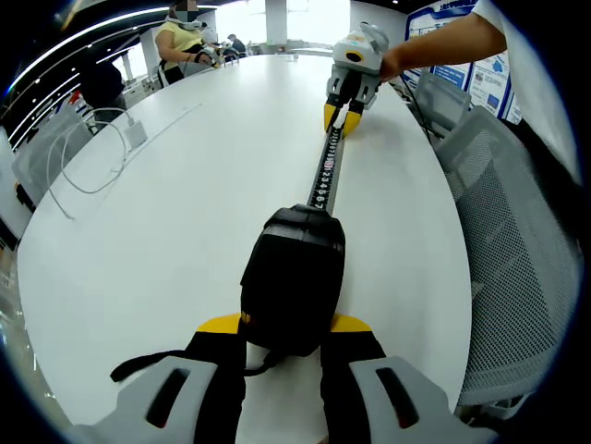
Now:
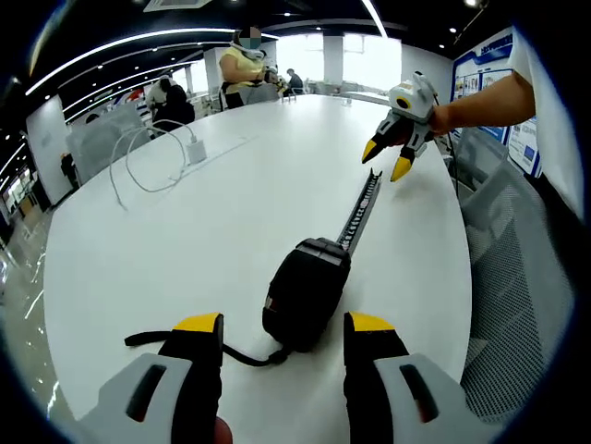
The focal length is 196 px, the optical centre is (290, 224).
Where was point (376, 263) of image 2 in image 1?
[357, 221]
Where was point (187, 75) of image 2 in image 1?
[125, 62]
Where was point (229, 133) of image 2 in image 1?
[170, 108]
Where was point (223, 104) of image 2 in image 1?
[164, 83]
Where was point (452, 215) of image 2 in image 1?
[425, 161]
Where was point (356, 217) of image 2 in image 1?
[325, 173]
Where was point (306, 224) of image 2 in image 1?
[268, 189]
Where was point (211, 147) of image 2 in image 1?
[150, 126]
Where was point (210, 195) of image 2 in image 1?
[155, 179]
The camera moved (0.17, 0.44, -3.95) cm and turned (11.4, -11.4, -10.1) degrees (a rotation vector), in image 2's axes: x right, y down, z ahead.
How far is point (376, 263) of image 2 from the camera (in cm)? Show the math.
In image 1: (357, 221)
Lens distortion: too large to triangulate
Depth ≈ 22.0 cm
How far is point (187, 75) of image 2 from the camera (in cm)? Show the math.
In image 1: (125, 62)
Lens distortion: too large to triangulate
Depth ≈ 424.8 cm
